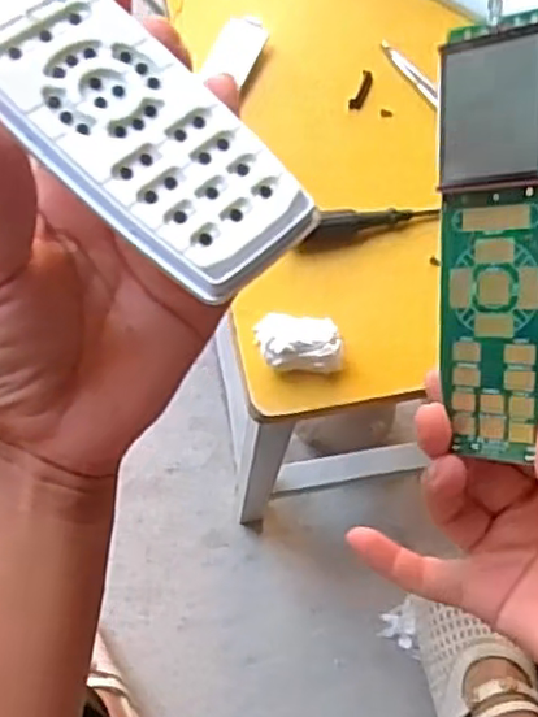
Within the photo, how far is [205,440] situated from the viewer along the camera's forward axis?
872 mm

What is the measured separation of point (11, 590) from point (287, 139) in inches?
12.81

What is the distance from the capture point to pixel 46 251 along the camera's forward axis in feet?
0.843

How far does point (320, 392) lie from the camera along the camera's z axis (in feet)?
1.475

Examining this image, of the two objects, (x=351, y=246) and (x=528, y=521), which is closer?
(x=528, y=521)

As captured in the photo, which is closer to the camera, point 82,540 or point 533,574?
point 82,540

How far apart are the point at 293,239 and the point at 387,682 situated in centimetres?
68.8

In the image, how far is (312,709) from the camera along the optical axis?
2.635ft

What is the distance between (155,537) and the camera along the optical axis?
2.780ft

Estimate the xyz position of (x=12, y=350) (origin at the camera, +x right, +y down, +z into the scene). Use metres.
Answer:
(-0.078, -0.003, 0.250)

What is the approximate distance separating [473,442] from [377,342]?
153mm

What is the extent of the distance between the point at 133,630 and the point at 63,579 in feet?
1.890

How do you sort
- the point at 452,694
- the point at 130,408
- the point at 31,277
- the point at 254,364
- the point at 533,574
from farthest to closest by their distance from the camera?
the point at 452,694
the point at 254,364
the point at 533,574
the point at 130,408
the point at 31,277

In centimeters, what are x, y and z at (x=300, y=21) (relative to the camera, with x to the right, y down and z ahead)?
(1.9, -20.8, 52.8)

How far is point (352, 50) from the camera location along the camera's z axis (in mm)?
521

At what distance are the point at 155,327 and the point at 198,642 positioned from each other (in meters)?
0.608

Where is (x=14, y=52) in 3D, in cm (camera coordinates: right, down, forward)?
(-6.8, -8.2, 22.3)

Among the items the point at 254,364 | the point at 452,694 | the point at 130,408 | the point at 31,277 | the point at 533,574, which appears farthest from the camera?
the point at 452,694

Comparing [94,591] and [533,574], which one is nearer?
[94,591]

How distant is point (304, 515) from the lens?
2.782 ft

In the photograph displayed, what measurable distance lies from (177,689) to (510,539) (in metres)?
0.548

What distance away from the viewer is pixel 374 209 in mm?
476

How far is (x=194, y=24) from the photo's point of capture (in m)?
0.522
